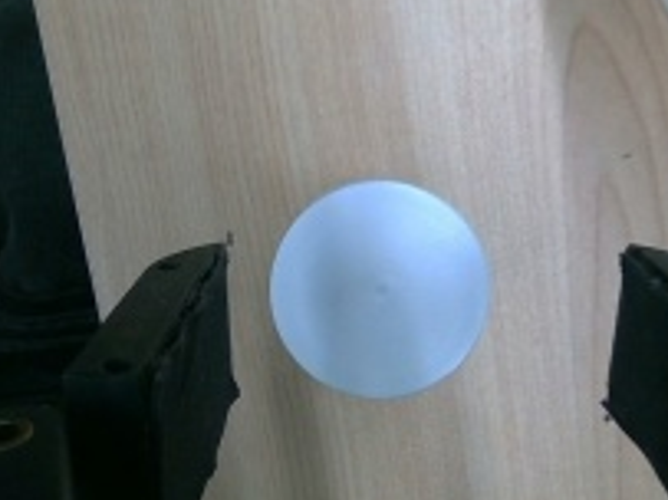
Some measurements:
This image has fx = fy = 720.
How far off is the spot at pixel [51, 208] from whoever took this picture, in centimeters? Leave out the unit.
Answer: 26.9
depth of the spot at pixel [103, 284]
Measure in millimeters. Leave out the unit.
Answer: 185
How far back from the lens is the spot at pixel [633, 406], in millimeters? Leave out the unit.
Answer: 94
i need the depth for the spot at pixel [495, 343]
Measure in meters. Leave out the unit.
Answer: 0.184
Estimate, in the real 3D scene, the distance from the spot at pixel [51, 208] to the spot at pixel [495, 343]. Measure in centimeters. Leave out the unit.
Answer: 17.4
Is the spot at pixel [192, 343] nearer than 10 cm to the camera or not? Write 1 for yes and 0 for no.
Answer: 1
